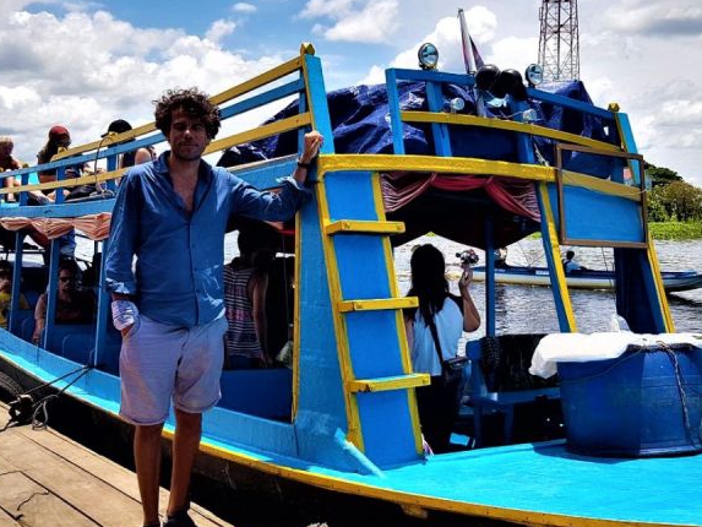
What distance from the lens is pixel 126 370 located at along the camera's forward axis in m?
3.66

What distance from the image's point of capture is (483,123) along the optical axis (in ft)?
16.2

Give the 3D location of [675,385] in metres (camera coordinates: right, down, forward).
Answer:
(1.67, 0.63, 3.96)

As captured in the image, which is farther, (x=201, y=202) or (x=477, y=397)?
(x=477, y=397)

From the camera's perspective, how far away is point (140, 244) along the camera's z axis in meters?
3.66

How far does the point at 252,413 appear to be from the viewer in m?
5.91

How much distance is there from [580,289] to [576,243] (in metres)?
25.9

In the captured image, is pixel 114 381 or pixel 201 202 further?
pixel 114 381

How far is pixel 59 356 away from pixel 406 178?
16.5 feet

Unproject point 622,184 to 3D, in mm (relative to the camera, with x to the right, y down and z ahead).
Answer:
(1948, -567, 5522)

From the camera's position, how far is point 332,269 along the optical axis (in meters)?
4.12

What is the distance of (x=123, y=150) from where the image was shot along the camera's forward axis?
20.5ft

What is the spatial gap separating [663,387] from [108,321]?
16.1 ft

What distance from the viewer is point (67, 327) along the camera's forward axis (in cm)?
847

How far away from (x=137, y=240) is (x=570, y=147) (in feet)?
9.10

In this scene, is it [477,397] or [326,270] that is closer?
[326,270]

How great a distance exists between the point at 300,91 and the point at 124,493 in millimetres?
2658

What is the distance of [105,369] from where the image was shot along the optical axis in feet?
22.6

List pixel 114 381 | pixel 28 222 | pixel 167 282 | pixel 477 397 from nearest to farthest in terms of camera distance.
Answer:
pixel 167 282 → pixel 477 397 → pixel 114 381 → pixel 28 222

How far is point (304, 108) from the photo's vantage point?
4350 millimetres

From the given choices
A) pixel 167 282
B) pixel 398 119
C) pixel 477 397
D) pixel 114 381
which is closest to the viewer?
pixel 167 282

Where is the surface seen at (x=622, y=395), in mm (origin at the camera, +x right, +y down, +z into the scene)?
(1383, 669, 3910)

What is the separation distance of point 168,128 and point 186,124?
11cm
